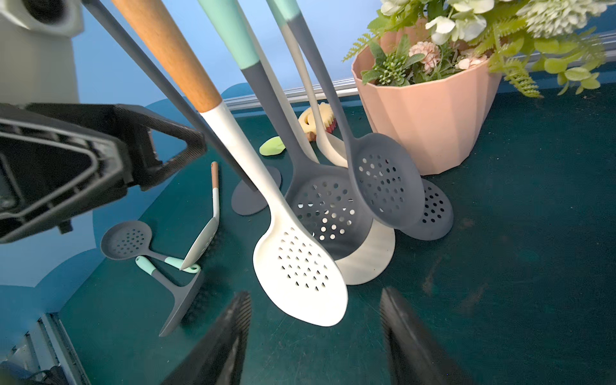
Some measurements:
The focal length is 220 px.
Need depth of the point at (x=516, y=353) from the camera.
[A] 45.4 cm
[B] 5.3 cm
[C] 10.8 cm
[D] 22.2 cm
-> D
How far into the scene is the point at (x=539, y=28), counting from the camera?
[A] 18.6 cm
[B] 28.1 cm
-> A
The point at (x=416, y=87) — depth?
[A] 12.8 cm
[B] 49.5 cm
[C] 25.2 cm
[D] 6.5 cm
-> C
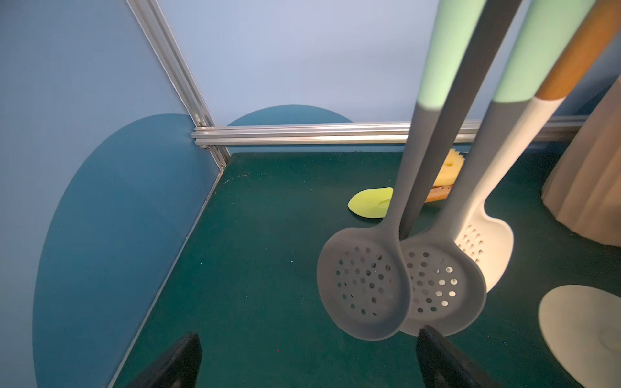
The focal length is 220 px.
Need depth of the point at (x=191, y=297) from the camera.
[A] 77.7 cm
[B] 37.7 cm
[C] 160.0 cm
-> B
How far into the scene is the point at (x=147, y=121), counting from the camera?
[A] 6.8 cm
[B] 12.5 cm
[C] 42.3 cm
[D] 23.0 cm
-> C
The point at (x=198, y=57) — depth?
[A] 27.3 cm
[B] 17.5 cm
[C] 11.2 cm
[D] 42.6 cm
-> D
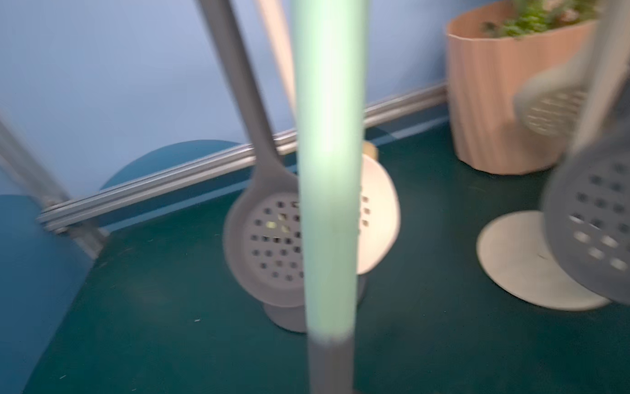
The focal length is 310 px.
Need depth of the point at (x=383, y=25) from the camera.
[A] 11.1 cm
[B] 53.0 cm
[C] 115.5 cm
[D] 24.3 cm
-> B
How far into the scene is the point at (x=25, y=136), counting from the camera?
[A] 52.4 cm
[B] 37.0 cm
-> A
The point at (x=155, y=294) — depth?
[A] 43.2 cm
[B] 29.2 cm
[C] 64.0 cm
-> A
